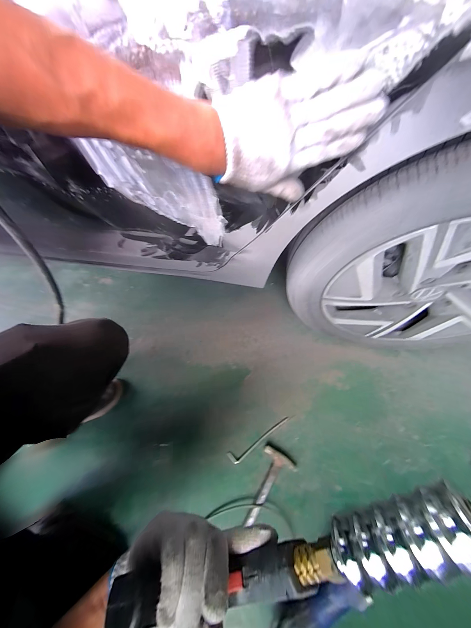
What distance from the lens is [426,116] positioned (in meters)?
0.237

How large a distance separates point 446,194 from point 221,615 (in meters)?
0.531

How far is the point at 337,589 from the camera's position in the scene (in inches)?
18.55

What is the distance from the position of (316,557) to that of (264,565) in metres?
0.058

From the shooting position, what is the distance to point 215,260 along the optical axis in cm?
52.2

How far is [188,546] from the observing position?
8.43 inches

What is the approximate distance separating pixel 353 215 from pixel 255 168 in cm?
21.6

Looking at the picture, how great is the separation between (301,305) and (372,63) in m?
0.468

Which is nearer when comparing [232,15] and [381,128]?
[232,15]

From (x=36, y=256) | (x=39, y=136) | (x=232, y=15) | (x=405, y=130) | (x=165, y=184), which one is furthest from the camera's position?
(x=39, y=136)

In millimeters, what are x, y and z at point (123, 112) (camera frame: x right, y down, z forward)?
(-101, -181, 201)

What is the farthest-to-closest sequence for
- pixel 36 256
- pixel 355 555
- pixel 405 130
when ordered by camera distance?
pixel 36 256 > pixel 405 130 > pixel 355 555

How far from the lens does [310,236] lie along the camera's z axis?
47.1cm

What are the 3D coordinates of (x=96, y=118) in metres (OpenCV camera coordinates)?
(-0.123, -0.172, 0.198)

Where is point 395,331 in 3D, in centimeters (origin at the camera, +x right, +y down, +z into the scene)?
(49.9, 5.6, 70.1)

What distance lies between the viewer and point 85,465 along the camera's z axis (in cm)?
62.1

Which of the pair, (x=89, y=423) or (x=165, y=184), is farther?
(x=89, y=423)

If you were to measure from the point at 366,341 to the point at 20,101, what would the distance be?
0.872 metres

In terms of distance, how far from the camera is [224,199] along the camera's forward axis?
36.8 cm

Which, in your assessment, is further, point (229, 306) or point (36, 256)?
point (229, 306)

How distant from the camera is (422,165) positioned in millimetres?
328

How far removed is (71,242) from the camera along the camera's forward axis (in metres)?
0.531

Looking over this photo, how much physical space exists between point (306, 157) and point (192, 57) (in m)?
0.152
